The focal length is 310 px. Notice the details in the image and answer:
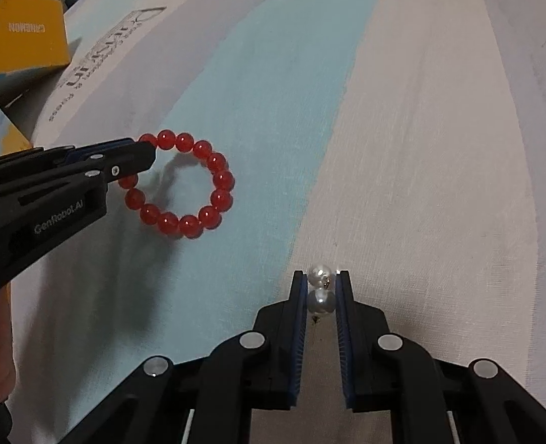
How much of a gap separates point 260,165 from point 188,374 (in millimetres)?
156

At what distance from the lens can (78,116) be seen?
0.949 ft

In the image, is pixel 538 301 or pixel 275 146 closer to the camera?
pixel 538 301

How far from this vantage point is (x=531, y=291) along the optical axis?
0.437 feet

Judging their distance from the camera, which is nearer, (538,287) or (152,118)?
(538,287)

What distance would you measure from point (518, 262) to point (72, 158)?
26.8cm

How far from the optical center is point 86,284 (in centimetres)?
19.7

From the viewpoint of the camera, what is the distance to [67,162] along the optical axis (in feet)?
0.48

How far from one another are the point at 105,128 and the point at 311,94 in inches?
7.93

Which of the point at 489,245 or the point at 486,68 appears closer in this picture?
the point at 489,245

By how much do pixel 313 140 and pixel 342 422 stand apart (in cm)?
17.8

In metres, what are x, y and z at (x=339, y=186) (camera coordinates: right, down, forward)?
(0.041, -0.022, 0.189)

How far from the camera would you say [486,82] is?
20.8 centimetres

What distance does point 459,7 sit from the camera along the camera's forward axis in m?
0.27

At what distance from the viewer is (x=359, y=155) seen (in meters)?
0.20

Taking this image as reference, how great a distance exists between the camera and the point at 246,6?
0.33 metres

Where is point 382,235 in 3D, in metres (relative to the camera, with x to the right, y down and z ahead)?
(0.062, 0.008, 0.170)
